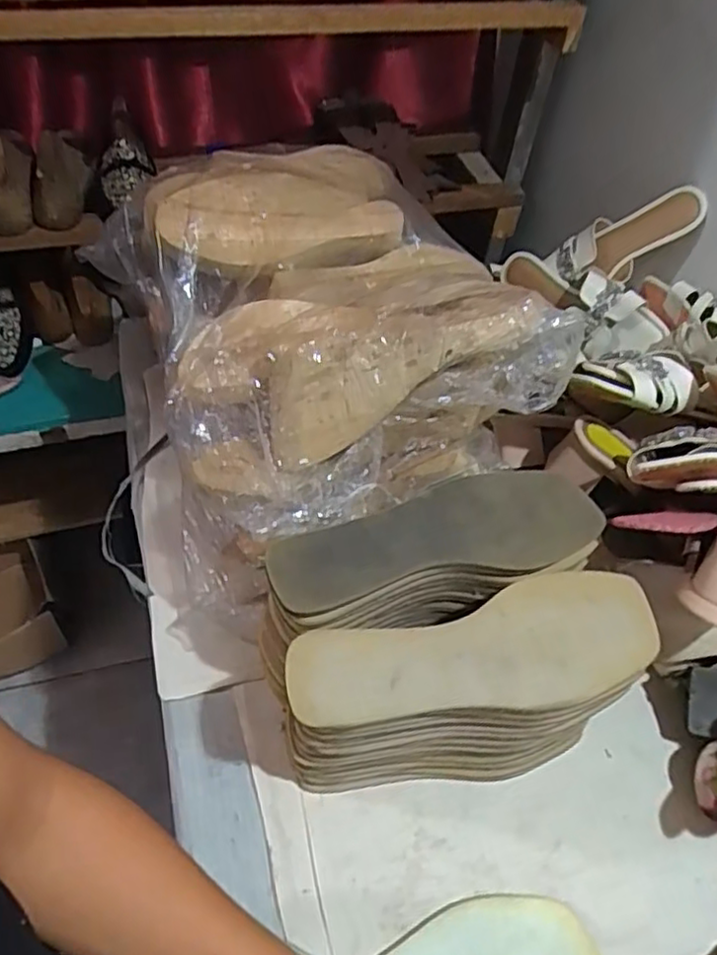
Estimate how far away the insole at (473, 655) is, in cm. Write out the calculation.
Edges: (285, 686), (656, 624)
Actual size: about 23.4 cm
Size in pixels = sqrt((656 - 285)^2 + (686 - 624)^2) = 376 px
Focal length: about 680 px
Depth = focal length * actual size / size in pixels = 680 * 23.4 / 376 = 42.3 cm
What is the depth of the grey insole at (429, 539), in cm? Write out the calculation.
Edges: (266, 573), (596, 506)
Actual size: about 23.4 cm
Size in pixels = sqrt((596 - 266)^2 + (573 - 506)^2) = 337 px
Depth = focal length * actual size / size in pixels = 680 * 23.4 / 337 = 47.2 cm
